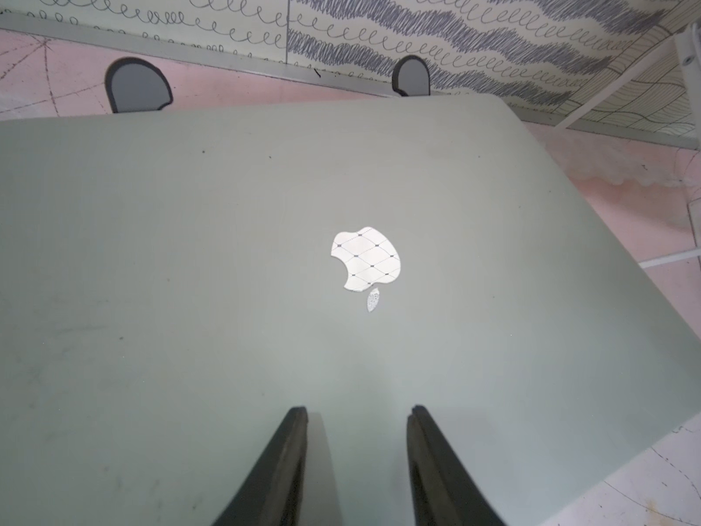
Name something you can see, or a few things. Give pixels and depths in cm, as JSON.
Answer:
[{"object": "lid", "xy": [261, 228], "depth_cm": 13.6}]

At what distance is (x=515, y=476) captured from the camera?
4.08 inches

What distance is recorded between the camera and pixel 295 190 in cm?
14.9

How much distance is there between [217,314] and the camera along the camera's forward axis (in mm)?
115

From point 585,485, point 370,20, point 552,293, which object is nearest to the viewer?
point 585,485

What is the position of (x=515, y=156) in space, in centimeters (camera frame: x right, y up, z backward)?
(11.3, 6.9, -19.8)

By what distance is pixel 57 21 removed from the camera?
0.982 ft

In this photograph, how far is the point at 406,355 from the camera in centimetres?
12.0

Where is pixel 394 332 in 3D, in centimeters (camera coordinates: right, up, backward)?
(1.9, -2.7, -12.4)

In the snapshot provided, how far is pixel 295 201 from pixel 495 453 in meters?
0.13

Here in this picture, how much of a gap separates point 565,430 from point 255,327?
12.8 cm

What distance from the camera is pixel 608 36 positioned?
0.34 meters

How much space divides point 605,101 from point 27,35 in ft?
2.35

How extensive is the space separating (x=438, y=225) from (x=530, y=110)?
0.43m

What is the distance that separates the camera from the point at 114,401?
9.7 centimetres

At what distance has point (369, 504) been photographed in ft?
0.31

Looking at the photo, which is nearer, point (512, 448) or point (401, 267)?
point (512, 448)

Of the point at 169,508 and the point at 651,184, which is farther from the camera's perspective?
the point at 651,184
